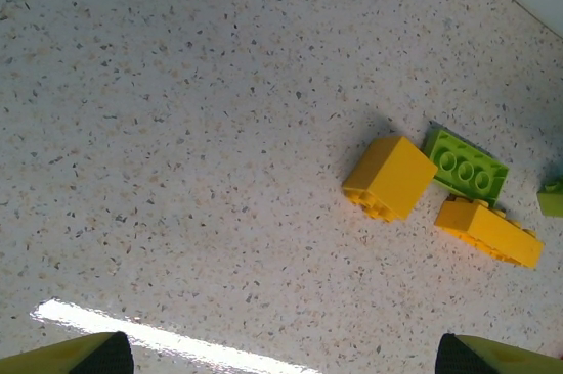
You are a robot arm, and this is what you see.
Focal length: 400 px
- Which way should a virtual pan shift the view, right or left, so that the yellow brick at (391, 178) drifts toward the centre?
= right
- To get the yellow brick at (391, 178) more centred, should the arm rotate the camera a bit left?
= no
